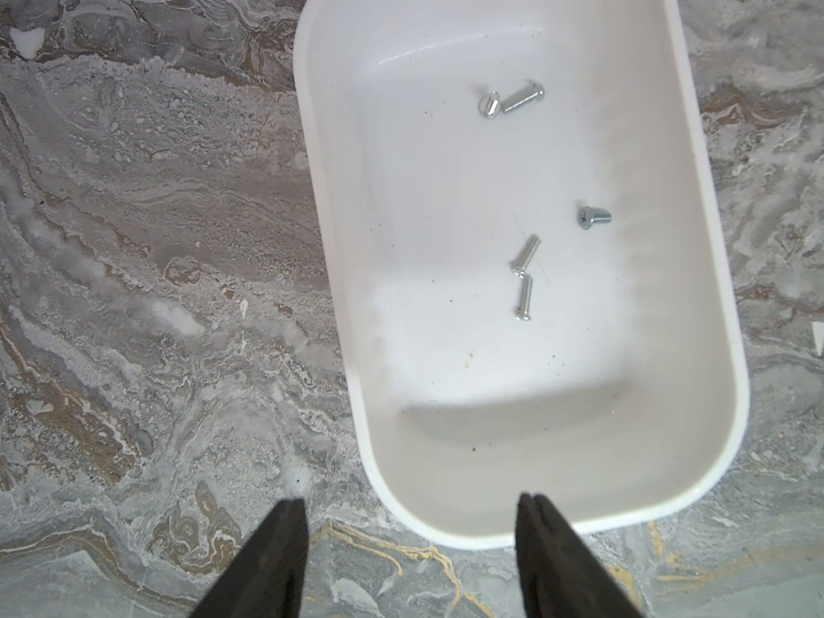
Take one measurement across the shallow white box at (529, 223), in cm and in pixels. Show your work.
True span ≈ 15.8 cm
Edge pixels: (326, 260), (713, 190)
Span in the image = √((713 - 326)² + (260 - 190)²) = 393 px
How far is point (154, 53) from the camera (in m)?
0.24
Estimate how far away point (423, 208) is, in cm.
23.2
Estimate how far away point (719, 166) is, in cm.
23.0
